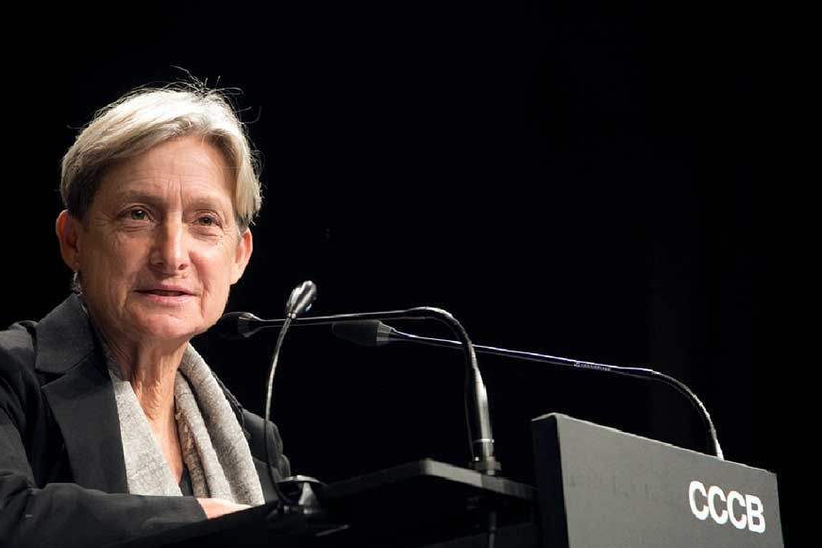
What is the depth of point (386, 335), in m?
4.388
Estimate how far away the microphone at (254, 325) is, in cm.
420.2
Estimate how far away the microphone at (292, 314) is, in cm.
405.8
